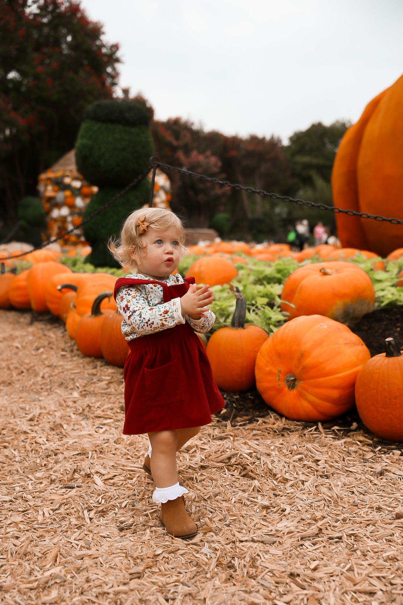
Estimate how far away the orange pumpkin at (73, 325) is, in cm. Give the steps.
Edge pixels: (73, 307), (74, 339)
True size ≈ 34.5 cm
Apparent size = √((74 − 73)² + (339 − 307)²) = 32 px
Focal length ≈ 420 px
Distance from the camera = focal length × true size ÷ apparent size = 420 × 34.5 ÷ 32 = 452.8 cm
